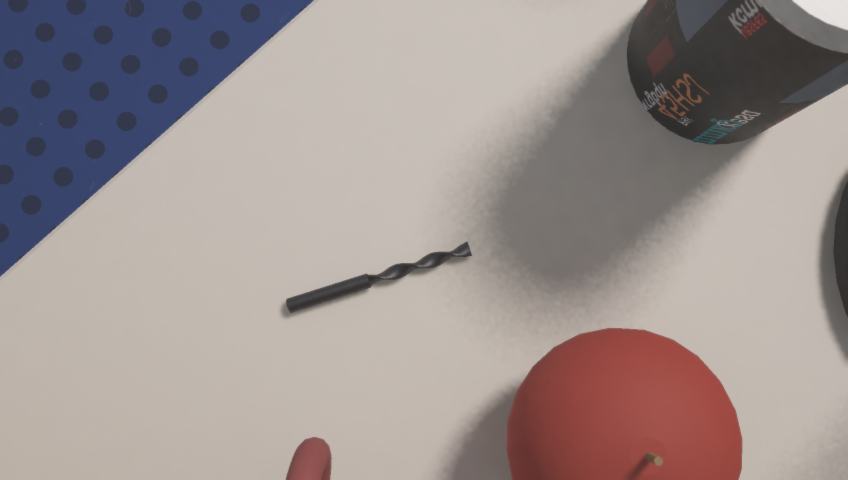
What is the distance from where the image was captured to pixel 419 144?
351 millimetres

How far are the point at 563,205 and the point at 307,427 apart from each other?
0.408 feet

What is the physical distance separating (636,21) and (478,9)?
5.9cm

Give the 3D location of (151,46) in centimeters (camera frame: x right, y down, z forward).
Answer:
(-35.1, -24.9, 121.1)

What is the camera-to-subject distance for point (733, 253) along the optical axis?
35.0cm

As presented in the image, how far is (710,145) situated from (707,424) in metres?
0.119

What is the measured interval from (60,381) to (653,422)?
0.684 feet

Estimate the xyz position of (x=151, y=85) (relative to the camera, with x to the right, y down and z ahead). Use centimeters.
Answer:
(-35.0, -19.8, 120.6)

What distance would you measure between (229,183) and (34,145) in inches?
37.46

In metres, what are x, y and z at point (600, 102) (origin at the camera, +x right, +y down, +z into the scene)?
(0.067, -0.052, 0.354)

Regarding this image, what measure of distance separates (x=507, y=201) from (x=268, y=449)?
126 millimetres

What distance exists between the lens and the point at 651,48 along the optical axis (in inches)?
12.56

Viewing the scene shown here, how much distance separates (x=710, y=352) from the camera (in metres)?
0.346

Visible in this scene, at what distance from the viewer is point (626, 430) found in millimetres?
275

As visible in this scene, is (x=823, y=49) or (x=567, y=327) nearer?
(x=823, y=49)

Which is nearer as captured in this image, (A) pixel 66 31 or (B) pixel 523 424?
(B) pixel 523 424

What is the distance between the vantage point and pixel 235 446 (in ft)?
1.110

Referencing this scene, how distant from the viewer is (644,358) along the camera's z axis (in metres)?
0.286

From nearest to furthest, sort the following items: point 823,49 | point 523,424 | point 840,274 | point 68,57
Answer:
point 823,49
point 523,424
point 840,274
point 68,57

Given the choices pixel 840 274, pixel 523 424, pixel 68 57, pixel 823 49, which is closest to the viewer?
pixel 823 49

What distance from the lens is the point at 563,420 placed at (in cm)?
28.1

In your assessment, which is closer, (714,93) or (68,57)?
(714,93)

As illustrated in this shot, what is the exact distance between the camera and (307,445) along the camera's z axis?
0.273 metres
